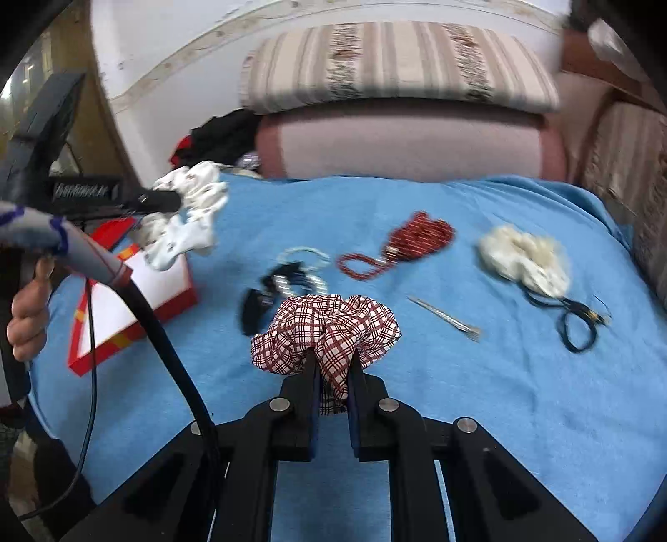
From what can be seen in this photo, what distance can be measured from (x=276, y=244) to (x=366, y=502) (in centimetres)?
34.4

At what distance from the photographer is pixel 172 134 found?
0.843 meters

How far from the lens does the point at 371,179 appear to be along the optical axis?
50.5 cm

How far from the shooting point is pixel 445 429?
65 mm

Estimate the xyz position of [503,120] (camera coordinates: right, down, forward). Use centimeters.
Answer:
(37.6, -36.3, 36.4)

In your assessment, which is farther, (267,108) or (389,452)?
(267,108)

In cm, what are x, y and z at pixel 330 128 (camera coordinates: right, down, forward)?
(0.3, -35.8, 49.2)

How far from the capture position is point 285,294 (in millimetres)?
271

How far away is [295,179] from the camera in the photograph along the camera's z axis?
0.587 meters

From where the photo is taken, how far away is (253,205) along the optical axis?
49.0cm

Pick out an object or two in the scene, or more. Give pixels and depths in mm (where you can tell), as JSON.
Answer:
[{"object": "black hair tie", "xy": [577, 329]}, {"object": "red plaid scrunchie", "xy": [329, 325], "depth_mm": 115}]

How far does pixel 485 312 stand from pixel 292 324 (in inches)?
8.45

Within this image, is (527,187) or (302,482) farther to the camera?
(527,187)

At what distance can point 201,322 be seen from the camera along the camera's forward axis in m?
0.292

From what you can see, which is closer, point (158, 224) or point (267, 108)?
point (158, 224)

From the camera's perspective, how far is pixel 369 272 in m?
0.301

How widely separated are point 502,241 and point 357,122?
399mm

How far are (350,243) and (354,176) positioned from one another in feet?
0.917
